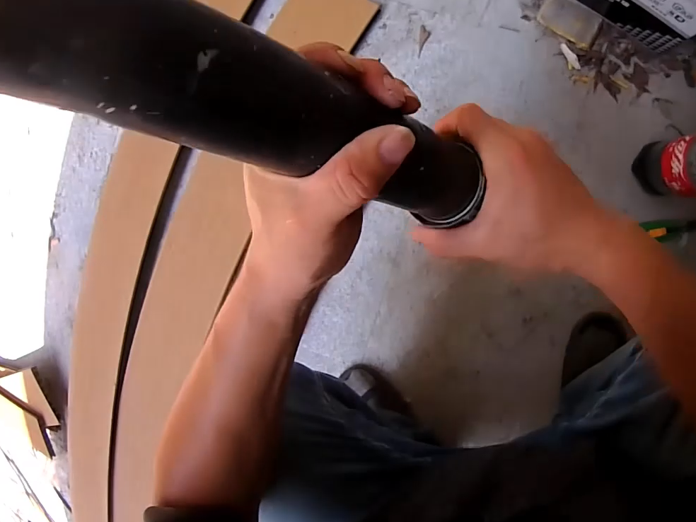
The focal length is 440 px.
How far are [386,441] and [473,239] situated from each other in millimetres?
279

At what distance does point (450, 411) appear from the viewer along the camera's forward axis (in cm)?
72.2

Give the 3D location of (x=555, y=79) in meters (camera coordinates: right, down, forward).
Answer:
(0.325, -0.298, 0.609)

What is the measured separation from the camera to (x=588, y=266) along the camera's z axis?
0.833 feet

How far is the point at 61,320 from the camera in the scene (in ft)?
2.909

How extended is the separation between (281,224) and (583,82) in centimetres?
62.4

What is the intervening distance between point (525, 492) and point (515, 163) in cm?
24.8

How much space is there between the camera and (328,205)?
185 millimetres

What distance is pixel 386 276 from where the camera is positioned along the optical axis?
70.9 centimetres

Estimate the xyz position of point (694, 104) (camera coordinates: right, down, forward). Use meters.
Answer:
(0.589, -0.281, 0.549)

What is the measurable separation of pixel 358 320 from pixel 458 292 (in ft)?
0.568

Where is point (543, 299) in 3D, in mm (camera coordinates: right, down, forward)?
(315, 64, 659)

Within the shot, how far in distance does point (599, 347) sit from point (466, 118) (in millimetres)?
557

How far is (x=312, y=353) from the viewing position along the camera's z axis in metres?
0.758

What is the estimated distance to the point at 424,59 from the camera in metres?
0.641

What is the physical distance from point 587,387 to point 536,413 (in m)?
0.167

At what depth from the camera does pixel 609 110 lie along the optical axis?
594 millimetres

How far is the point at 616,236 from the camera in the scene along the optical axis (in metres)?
0.239
